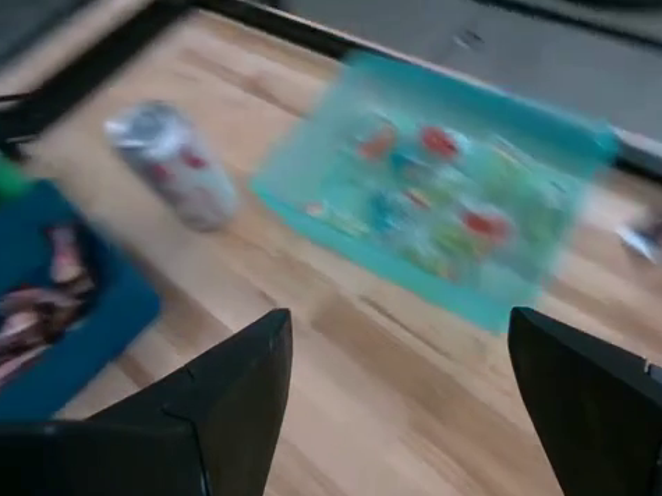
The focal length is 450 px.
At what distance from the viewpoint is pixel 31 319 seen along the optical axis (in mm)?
416

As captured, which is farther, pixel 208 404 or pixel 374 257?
pixel 374 257

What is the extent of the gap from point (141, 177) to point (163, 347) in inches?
5.99

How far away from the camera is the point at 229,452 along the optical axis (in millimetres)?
70

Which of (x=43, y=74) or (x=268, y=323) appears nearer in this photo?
(x=268, y=323)

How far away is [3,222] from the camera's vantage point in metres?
0.47

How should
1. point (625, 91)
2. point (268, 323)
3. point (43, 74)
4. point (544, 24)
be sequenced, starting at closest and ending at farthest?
point (268, 323)
point (43, 74)
point (625, 91)
point (544, 24)

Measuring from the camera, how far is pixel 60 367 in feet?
1.24

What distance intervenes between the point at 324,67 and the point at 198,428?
55.4cm

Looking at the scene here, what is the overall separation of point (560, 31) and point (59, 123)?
1774 mm

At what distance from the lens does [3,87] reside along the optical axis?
2.294 ft

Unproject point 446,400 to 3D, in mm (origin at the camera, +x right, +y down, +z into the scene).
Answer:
(88, 115, 335)

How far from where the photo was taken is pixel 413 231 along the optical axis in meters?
0.40

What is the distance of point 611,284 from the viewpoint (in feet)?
1.13

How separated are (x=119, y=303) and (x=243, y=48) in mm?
395

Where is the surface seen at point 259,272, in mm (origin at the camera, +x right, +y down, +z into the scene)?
(-66, 23, 433)

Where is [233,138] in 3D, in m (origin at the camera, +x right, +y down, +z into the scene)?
(-0.112, -0.127, 0.533)

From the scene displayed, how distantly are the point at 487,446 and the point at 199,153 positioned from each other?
13.13 inches

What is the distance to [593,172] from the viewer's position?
375 millimetres

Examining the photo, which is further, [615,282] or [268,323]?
[615,282]

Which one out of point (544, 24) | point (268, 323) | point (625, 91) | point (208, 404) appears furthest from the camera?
point (544, 24)

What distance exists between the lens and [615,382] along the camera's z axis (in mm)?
65

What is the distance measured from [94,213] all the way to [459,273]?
16.03 inches
